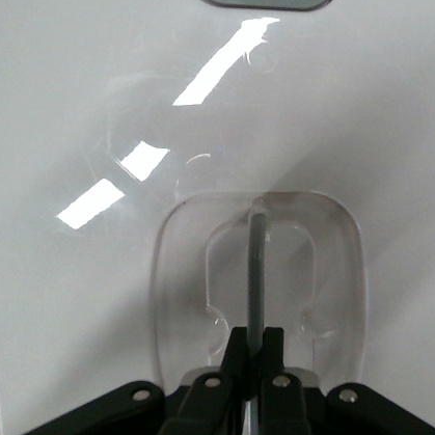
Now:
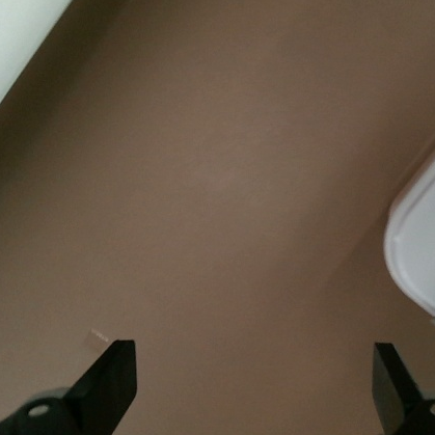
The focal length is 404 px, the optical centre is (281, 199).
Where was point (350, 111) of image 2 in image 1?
out of view
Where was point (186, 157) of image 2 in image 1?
out of view
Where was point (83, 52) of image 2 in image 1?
out of view
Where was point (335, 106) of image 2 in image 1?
out of view
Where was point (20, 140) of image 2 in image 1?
out of view
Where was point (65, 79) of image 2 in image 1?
out of view
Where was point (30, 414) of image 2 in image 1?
on the gripper
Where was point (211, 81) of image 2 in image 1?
out of view
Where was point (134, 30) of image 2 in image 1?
out of view
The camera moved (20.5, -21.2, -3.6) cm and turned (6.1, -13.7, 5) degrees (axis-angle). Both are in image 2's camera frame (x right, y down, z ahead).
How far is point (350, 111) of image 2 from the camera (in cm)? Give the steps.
Match in image 1: out of view, so can't triangulate
Estimated depth ~ 47.1 cm
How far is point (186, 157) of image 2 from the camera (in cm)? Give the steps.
Match in image 1: out of view, so can't triangulate
Estimated depth ~ 49.0 cm
